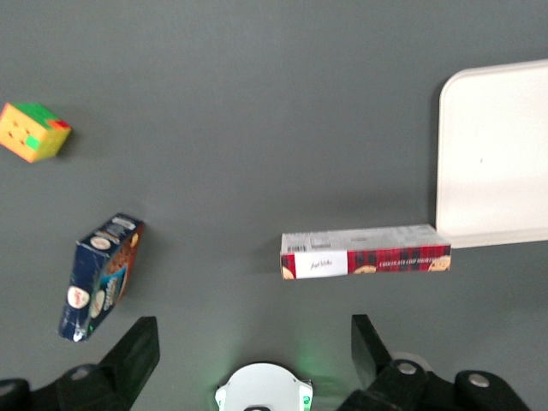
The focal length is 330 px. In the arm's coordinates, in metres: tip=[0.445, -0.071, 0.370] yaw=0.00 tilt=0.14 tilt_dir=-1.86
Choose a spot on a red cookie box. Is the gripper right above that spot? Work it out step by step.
Red cookie box: pixel (366, 258)
Going straight down, the gripper lands at: (276, 173)
Offset right in the picture ≈ 0.127 m
Offset up in the picture ≈ -0.104 m
Picture right, in the arm's axes = (cos(yaw), sin(yaw)) = (cos(0.00), sin(0.00)) = (1.000, 0.000)
Picture up, in the arm's axes = (-sin(yaw), cos(yaw)) = (0.000, 1.000)
Move = offset right × picture right + offset up × picture up = 0.127 × (1.000, 0.000) + (-0.104) × (0.000, 1.000) = (0.127, -0.104) m
New position = tip + move = (0.445, -0.071) + (0.127, -0.104) = (0.572, -0.175) m
Length of the move = √(0.127² + (-0.104)²) = 0.164 m
Lined up (within 0.02 m)? 0.164 ≥ 0.02, so no
